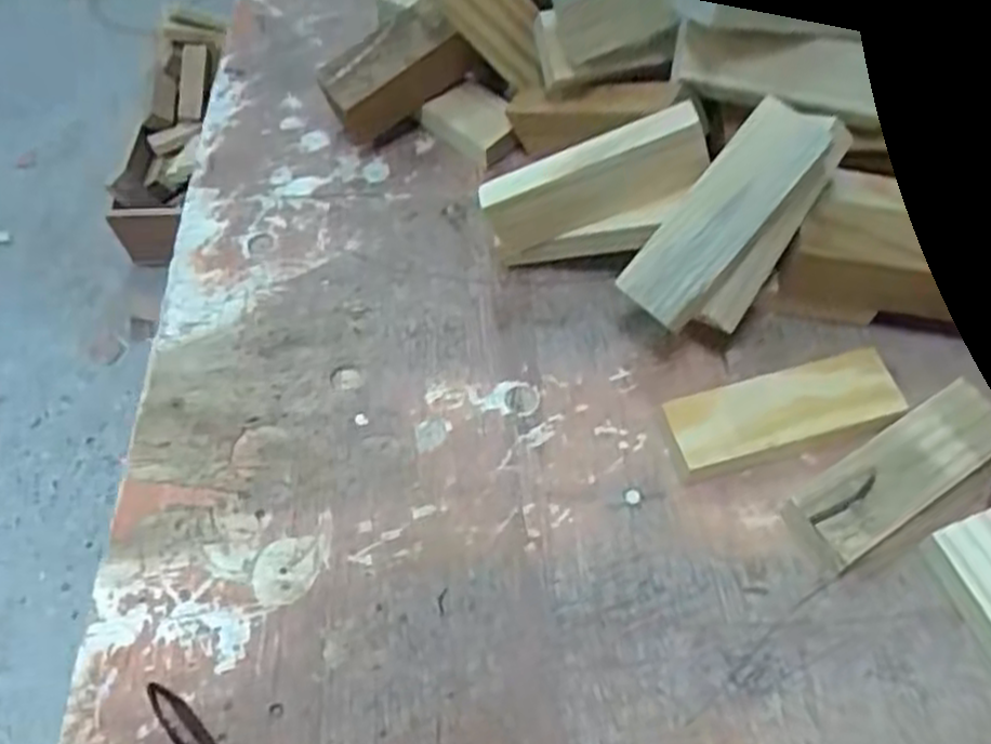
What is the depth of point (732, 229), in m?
0.441
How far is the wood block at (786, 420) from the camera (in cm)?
46.4
